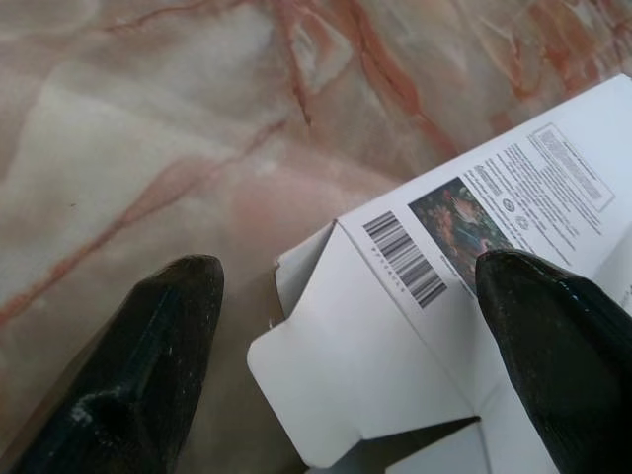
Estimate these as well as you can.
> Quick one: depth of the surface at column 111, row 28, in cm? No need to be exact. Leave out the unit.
13
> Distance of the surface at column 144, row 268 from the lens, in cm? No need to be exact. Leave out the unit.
10
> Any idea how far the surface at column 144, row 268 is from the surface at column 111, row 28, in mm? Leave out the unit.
82
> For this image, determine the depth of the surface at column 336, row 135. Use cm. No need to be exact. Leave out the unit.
15
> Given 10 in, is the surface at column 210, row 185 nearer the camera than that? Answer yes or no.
yes
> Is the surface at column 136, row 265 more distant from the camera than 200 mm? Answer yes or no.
no
